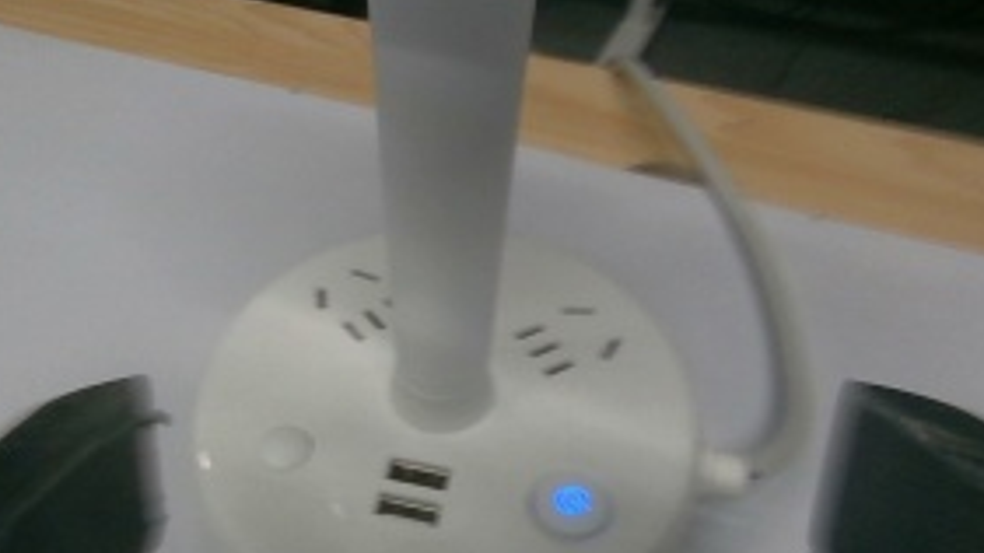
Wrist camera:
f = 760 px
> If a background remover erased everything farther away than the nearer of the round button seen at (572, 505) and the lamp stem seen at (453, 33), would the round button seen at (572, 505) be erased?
Yes.
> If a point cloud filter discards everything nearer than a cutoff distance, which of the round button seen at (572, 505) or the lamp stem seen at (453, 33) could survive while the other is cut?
The round button.
